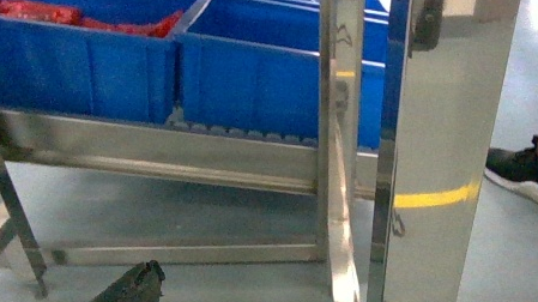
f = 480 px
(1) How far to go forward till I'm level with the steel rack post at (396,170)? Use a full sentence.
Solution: The approach-axis offset between the TCP and the steel rack post at (396,170) is 8.6 cm.
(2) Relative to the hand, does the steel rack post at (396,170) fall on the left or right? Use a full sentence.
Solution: Horizontally, the steel rack post at (396,170) is offset from the gripper to the right.
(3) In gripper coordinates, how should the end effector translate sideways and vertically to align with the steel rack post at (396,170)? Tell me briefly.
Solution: Shift 2.5 cm to the right and 2.5 cm down.
